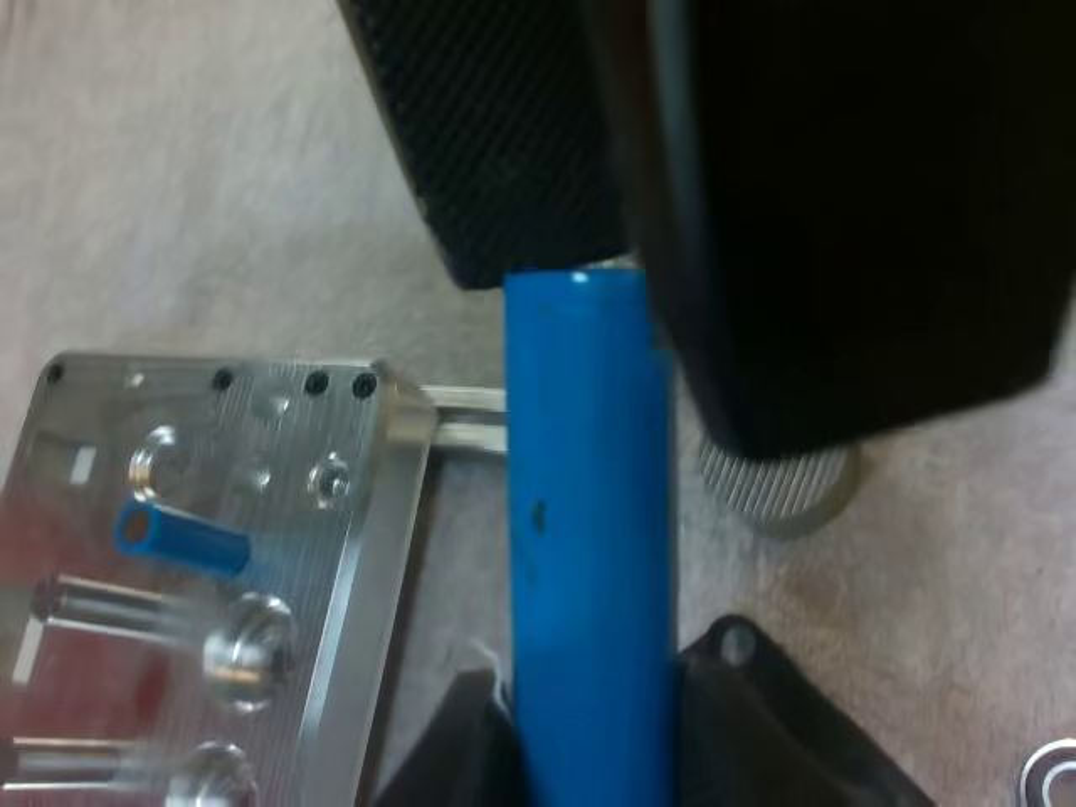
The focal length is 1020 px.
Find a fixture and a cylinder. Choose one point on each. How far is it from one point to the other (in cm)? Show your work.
Fixture: pixel (254, 505), depth ≈ 37.1 cm
Cylinder: pixel (589, 555), depth ≈ 8.1 cm
Difference across the image ≈ 11.4 cm
Depth difference = 37.1 - 8.1 = 29.0 cm
Straight-line distance = √(difference across the image² + depth difference²) = √(11.4² + 29.0²) = 31.2 cm
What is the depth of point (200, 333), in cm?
48.6
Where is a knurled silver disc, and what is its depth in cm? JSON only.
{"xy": [775, 488], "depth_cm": 32.6}
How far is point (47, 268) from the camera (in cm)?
54.7
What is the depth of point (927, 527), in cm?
32.9
